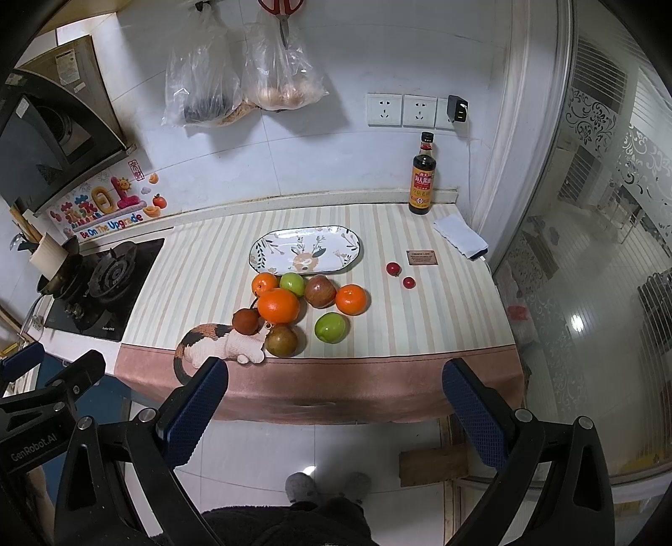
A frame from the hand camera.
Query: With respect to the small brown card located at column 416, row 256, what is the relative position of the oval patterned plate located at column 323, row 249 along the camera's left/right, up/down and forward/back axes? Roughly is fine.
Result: Left: 23 centimeters, up: 2 centimeters, forward: 3 centimeters.
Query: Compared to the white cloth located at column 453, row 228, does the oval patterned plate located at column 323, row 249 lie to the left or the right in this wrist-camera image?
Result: Left.
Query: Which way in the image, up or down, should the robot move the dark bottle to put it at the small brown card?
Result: Down.
